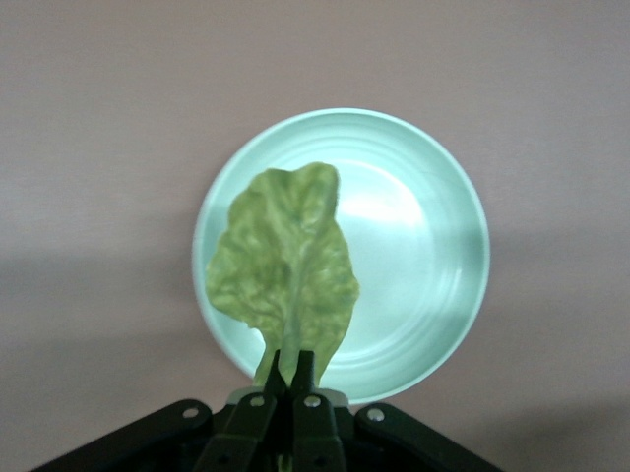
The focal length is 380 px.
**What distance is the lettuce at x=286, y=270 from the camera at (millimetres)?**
Approximately 157 millimetres.

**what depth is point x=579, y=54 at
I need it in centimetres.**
Approximately 29.6 centimetres.

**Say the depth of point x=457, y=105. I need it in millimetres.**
Approximately 289 millimetres.

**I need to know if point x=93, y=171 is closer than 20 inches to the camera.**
Yes.

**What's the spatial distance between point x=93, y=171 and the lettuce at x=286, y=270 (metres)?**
Approximately 0.191 metres.

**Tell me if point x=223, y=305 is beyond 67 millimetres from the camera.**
Yes.

